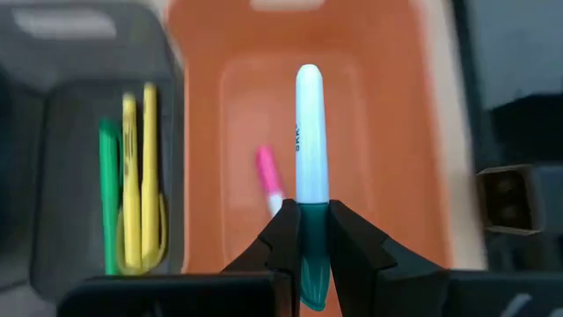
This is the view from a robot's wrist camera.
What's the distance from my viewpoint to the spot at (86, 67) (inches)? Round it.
9 in.
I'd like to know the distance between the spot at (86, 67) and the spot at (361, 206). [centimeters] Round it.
23 cm.
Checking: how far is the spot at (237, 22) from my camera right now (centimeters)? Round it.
19 cm.
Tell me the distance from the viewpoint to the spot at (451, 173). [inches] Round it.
9 in.
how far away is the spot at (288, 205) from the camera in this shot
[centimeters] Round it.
10 cm.
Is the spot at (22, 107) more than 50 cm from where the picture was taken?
No.
